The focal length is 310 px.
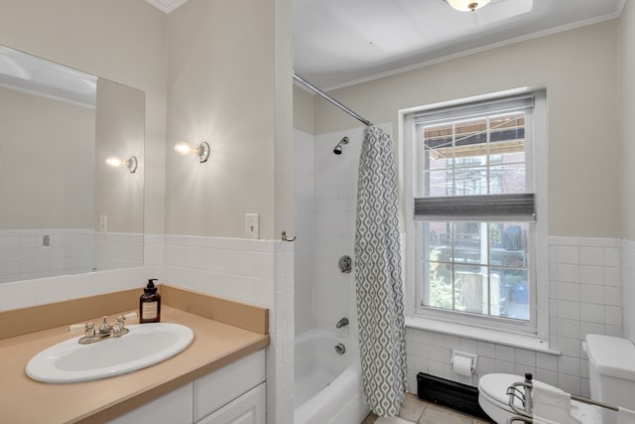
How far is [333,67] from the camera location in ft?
7.88

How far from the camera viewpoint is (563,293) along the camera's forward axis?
1912mm

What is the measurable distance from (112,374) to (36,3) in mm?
1461

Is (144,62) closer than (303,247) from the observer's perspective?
Yes

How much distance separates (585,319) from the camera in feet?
6.03

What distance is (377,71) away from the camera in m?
2.50

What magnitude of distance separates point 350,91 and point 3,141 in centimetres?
229

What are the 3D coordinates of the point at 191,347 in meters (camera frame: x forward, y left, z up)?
(1.11, 0.45, -0.49)

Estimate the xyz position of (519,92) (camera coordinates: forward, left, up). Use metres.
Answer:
(2.12, -1.40, 0.83)

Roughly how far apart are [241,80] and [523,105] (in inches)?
77.4

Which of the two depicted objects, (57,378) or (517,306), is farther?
(517,306)

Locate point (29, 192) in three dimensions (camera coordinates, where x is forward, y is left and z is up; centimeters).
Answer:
(125, 117, 8)

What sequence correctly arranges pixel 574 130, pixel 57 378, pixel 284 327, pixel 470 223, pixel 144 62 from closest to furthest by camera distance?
1. pixel 57 378
2. pixel 284 327
3. pixel 144 62
4. pixel 574 130
5. pixel 470 223

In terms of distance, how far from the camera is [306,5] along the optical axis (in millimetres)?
1688

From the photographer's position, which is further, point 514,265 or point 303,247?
point 303,247

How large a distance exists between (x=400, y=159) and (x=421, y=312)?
1.26 meters

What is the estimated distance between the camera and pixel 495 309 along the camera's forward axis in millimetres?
2242

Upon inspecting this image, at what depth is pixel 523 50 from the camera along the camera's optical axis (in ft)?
6.66

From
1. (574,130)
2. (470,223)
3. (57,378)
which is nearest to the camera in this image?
(57,378)

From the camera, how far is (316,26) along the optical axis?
1880 mm

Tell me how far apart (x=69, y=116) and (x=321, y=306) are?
2219 mm

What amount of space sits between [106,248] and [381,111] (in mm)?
2140

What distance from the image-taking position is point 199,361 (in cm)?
99
